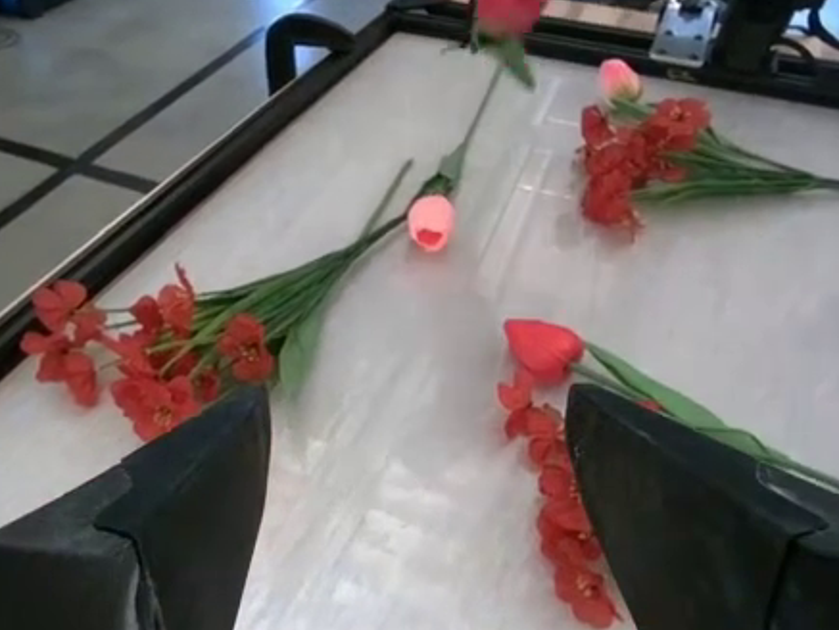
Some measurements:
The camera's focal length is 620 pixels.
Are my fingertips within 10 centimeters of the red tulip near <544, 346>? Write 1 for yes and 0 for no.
0
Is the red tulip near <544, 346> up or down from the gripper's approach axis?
down
